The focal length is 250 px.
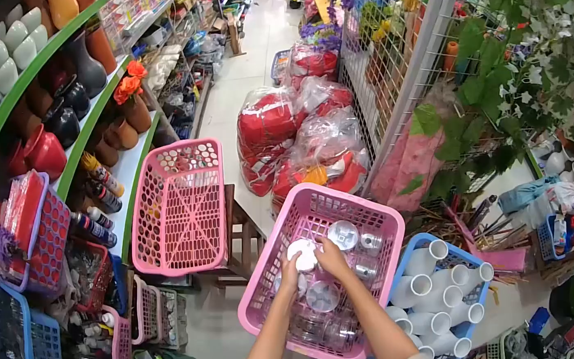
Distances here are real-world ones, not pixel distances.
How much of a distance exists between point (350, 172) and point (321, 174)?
0.136 meters

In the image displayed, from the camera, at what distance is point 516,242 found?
718 millimetres

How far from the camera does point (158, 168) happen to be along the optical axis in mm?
887

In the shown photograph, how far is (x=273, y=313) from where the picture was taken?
0.457 m

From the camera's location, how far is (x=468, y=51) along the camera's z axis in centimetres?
44.0

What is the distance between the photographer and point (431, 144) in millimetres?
564

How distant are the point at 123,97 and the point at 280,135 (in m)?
0.862

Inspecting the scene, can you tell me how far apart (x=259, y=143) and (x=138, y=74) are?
2.478ft

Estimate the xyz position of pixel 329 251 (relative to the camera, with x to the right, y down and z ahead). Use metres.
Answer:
(0.093, 0.164, 0.545)

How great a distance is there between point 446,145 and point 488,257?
0.695 m

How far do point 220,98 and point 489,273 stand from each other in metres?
2.270

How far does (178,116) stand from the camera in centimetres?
169.2

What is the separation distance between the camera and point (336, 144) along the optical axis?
104.3 centimetres

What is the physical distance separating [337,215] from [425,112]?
1.252 feet

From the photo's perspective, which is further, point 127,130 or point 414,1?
point 127,130

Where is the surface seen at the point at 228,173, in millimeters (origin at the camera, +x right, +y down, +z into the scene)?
(-445, -41, 1880)

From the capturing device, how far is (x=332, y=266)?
514 millimetres

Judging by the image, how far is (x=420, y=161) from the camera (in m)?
0.620

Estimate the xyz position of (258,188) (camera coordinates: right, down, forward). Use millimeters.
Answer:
(-181, 61, 1593)
